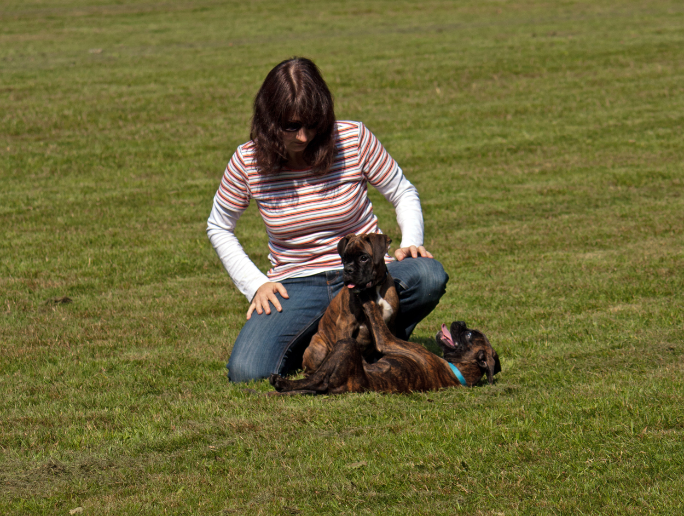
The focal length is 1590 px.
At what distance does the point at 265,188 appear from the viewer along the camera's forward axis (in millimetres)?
11547

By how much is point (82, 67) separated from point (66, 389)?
30.4 metres

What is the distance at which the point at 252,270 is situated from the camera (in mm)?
11680

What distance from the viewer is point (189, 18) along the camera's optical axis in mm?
59000

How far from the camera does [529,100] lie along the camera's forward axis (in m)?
33.9

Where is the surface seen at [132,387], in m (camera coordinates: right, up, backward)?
(-1.49, -0.92, -11.35)

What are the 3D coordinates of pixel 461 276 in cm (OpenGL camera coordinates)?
(125, -19, -1667)

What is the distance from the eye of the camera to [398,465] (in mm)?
8187

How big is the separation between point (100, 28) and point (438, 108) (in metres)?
23.7

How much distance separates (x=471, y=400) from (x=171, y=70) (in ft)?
100

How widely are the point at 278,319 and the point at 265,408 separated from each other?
1603 mm

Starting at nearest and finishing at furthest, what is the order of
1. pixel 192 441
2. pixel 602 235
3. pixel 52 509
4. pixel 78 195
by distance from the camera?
pixel 52 509 < pixel 192 441 < pixel 602 235 < pixel 78 195

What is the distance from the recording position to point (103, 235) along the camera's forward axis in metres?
20.2

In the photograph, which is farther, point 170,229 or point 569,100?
point 569,100

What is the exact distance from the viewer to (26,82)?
36781 millimetres

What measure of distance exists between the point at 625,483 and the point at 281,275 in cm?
472

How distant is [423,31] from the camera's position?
5028 centimetres

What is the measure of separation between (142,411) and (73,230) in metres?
10.6

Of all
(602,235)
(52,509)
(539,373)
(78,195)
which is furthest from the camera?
(78,195)

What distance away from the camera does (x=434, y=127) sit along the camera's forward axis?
30797 mm

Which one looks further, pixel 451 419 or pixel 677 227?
pixel 677 227

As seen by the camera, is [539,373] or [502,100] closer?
[539,373]

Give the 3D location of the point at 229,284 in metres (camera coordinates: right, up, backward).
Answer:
(-1.19, -0.28, -16.83)
